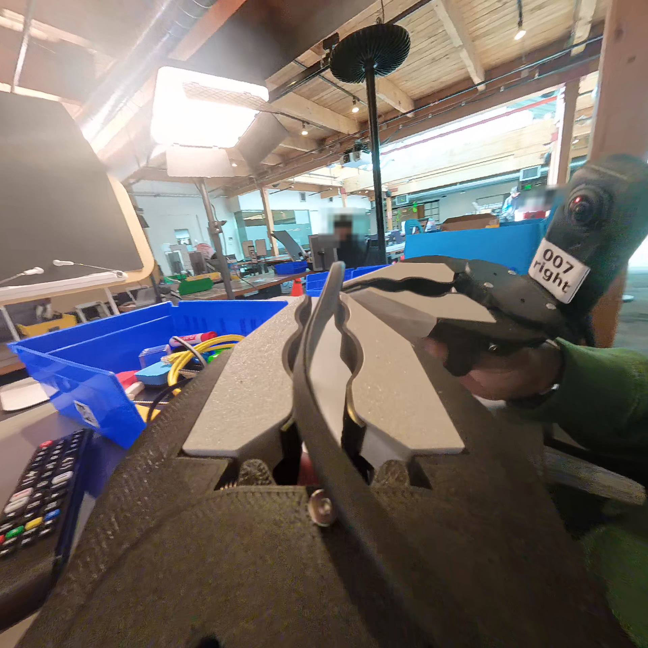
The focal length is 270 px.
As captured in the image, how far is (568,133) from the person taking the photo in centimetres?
426.9

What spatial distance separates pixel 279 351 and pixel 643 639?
206mm

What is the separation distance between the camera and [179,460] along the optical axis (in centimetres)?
6.2

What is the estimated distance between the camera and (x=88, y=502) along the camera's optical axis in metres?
0.216

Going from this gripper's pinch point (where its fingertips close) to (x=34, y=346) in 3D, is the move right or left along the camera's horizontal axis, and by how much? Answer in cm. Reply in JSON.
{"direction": "left", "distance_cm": 37.6}

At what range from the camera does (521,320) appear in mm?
167

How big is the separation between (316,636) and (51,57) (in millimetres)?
5135

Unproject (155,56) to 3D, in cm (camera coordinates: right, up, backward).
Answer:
(-140.2, 222.6, -226.5)

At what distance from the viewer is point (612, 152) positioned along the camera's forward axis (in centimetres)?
113.8

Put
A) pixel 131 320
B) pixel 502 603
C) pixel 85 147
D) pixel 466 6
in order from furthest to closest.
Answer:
pixel 466 6 > pixel 85 147 > pixel 131 320 > pixel 502 603

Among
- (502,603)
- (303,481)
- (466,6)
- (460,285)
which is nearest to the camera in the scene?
(502,603)

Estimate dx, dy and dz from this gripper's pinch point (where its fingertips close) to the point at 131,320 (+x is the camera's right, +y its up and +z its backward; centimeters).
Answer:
(-32.0, -1.1, -29.9)

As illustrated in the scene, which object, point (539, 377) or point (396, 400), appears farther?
point (539, 377)

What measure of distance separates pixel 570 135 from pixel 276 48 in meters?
4.824

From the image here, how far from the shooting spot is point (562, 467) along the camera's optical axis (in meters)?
0.262

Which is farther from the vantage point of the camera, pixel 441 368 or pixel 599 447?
pixel 599 447

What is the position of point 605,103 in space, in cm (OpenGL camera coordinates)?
(115.5, 90.6, -111.5)

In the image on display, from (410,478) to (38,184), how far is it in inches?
29.56

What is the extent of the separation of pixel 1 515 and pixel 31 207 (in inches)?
21.17

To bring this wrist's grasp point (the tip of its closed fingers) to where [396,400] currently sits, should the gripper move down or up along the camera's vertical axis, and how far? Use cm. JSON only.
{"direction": "down", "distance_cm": 3.8}

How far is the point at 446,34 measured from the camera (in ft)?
11.795

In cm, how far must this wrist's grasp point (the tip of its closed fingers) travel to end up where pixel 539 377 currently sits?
19.2

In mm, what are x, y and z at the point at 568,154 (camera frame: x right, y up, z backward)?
(3888, 2697, -4323)

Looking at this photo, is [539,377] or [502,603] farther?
[539,377]

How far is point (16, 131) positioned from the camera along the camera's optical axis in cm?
50.0

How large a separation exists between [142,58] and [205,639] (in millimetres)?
3535

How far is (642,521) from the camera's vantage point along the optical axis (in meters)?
0.164
